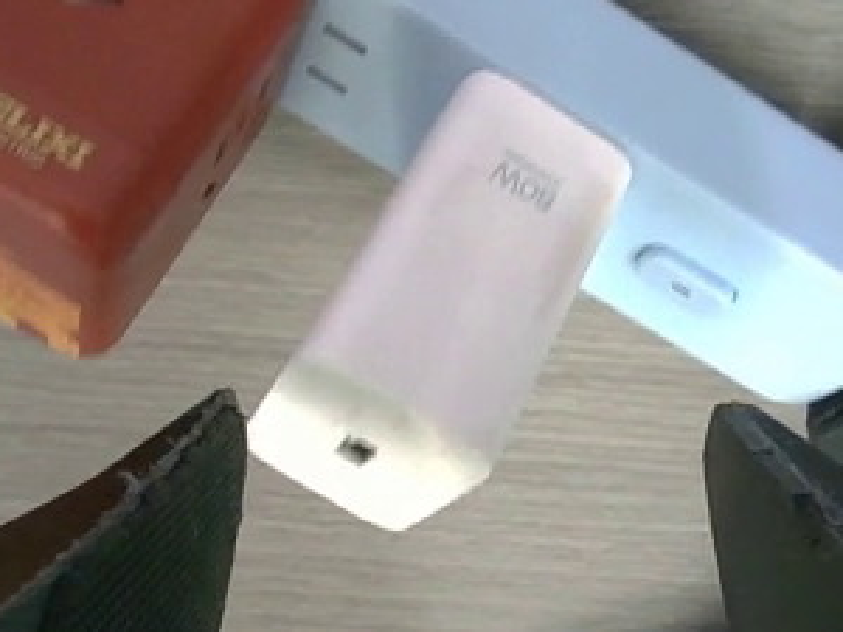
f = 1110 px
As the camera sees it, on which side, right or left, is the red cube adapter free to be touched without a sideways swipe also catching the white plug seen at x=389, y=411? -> Left
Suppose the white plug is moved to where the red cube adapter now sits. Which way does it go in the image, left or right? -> Left
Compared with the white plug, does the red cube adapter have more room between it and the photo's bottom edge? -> Yes
